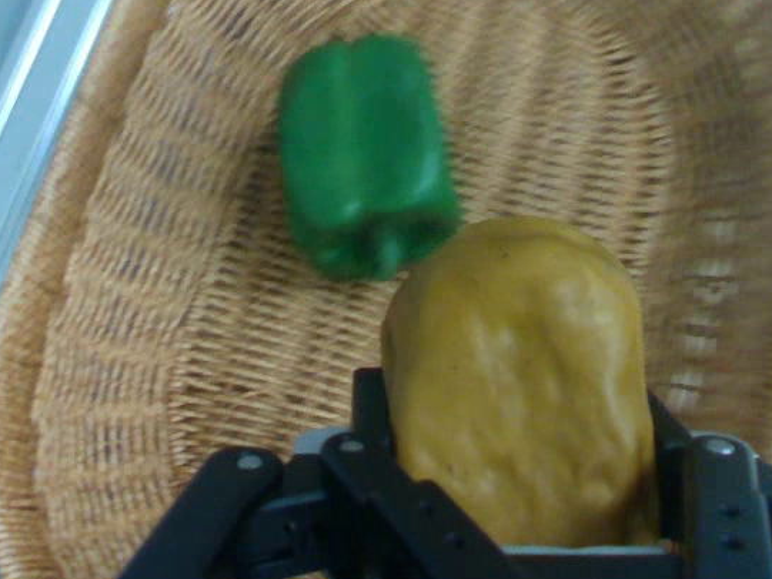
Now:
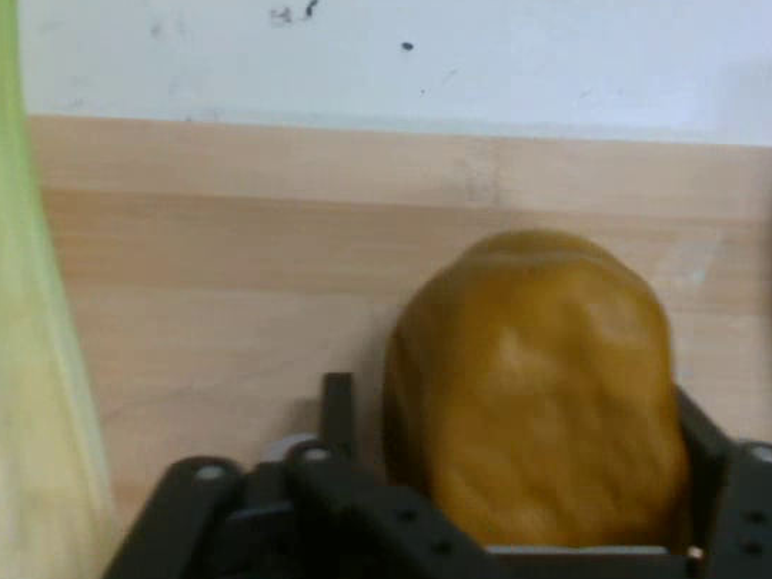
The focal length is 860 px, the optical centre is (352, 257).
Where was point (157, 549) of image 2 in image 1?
on the gripper
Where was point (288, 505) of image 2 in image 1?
moved
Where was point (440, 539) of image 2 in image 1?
on the gripper
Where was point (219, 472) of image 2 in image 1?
on the gripper
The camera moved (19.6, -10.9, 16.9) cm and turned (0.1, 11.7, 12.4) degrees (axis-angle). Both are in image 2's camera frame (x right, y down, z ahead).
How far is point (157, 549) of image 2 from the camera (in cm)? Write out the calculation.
Same point in image 1: it moves with the camera, so can't triangulate
Depth by eye ≈ 10.9 cm
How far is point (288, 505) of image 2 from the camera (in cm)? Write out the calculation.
Same point in image 1: it moved, so can't triangulate
Depth by eye ≈ 13.0 cm
